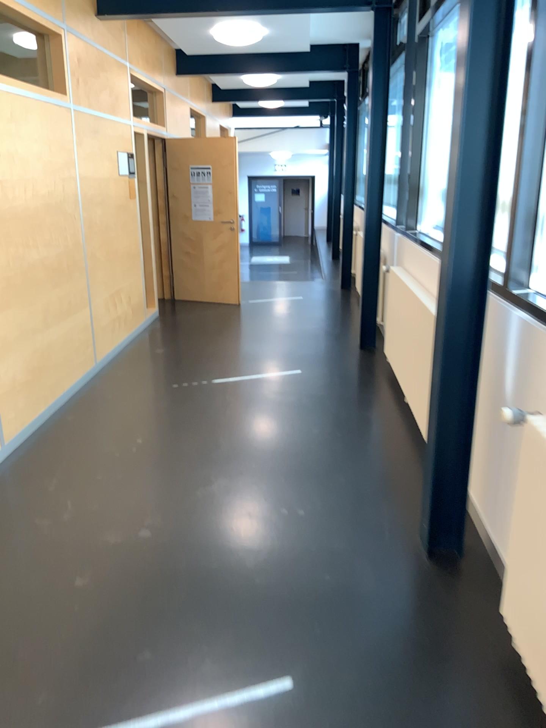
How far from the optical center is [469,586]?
2430mm

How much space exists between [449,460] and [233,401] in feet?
7.02

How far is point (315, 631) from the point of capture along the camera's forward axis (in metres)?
2.19

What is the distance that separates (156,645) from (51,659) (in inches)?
13.8

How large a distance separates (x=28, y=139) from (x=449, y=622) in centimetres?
352

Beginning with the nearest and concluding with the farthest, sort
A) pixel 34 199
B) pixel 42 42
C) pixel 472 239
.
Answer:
pixel 472 239 < pixel 34 199 < pixel 42 42

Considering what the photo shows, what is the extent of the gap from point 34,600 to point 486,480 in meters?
1.88

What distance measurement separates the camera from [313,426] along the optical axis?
3.98 m

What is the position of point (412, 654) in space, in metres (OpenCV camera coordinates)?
(0.48, 1.02, 2.08)

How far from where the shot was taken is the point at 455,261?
7.54 feet

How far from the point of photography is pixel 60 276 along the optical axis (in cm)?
426

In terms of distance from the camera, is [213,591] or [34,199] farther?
[34,199]

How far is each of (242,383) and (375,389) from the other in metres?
1.03

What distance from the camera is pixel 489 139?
7.20ft

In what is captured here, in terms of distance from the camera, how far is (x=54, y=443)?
3.74 meters

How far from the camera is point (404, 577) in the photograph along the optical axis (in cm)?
249

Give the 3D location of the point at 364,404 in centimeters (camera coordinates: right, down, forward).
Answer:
(67, 35, 439)

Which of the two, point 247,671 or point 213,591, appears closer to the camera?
point 247,671

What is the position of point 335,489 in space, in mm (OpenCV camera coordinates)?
(335, 701, 3197)

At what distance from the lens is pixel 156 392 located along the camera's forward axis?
15.1 feet

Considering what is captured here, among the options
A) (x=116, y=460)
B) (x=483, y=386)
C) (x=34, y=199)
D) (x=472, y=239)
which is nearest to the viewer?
(x=472, y=239)

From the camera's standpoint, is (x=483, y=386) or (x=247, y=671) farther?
(x=483, y=386)

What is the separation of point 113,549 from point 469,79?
236 centimetres
